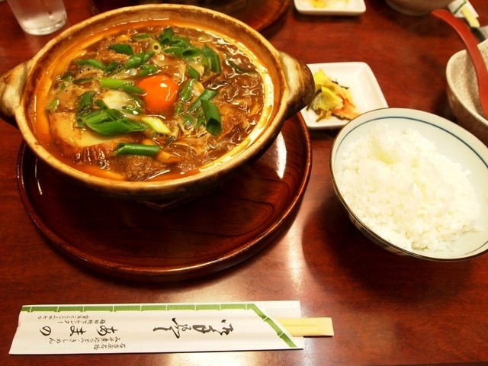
Compare the depth of the wooden round tray at 178,226 and the white dish at 357,88. Which is farther?
=> the white dish
What's the depth of the sliced green onion at 116,126 in this frame, in cm?
=> 37.3 cm
Would you say the point at 335,293 or the point at 425,120 is farther from the camera?
=> the point at 425,120
What's the depth of the chopsticks at 308,326 in this frame, in cm?
=> 36.6 cm
camera to the point at 329,265 distance pls
[cm]
=> 39.8 cm
How distant is the chopsticks at 308,326 from the wooden round tray at 178,226, in cm?
=> 11.6 cm
Find the depth of the point at 342,259. [cm]
=> 40.2 cm
